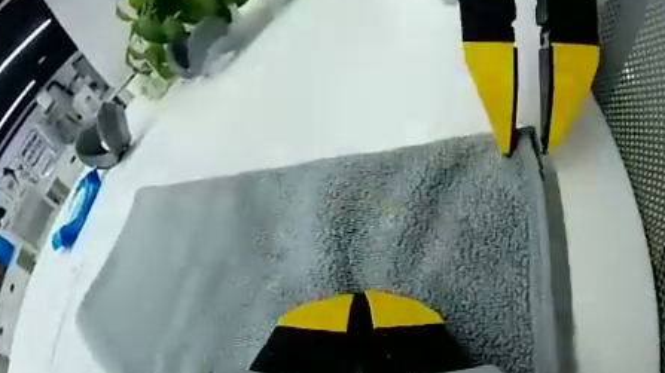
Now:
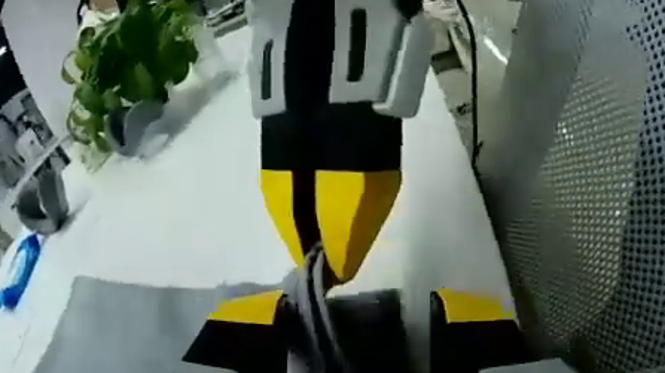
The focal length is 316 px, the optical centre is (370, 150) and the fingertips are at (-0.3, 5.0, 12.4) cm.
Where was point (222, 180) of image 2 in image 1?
[300, 75]
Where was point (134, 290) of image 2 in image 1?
[206, 185]
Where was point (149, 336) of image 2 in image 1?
[223, 226]
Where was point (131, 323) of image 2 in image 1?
[202, 219]
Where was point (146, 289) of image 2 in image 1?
[219, 180]
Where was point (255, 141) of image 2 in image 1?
[336, 41]
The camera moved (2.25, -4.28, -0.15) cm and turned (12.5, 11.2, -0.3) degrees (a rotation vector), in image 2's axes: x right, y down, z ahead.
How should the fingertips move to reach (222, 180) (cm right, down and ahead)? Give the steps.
Same point in image 1: (300, 75)
Lens distortion: too large to triangulate
Estimated depth ≈ 30.2 cm
Right of the camera ≈ -15.4 cm
Down from the camera ≈ 3.1 cm
From the fingertips = (right, down, depth) - fingertips = (-15.4, 3.1, 30.2) - (-0.3, 5.0, 12.4) = (-15.1, -1.9, 17.8) cm
Between the fingers? no
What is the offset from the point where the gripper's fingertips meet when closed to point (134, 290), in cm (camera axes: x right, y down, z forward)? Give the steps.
Same point in image 1: (206, 185)
Lens distortion: too large to triangulate
Estimated depth ≈ 20.1 cm
Right of the camera ≈ -21.0 cm
Down from the camera ≈ 12.5 cm
From the fingertips = (right, down, depth) - fingertips = (-21.0, 12.5, 20.1) - (-0.3, 5.0, 12.4) = (-20.7, 7.5, 7.7) cm
Between the fingers? no
